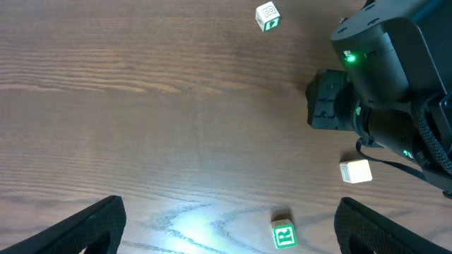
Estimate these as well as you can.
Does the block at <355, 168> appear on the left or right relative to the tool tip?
right
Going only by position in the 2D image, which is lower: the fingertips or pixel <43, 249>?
pixel <43, 249>
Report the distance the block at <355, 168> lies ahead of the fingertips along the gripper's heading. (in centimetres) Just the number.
19.8
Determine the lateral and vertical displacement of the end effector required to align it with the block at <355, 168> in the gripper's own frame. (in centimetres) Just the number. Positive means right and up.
(18.4, -12.6)
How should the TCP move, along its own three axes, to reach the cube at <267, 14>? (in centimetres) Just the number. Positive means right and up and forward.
(6.4, 7.3, 34.4)
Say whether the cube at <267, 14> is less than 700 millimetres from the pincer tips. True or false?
true
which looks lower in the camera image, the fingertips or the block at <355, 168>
the fingertips
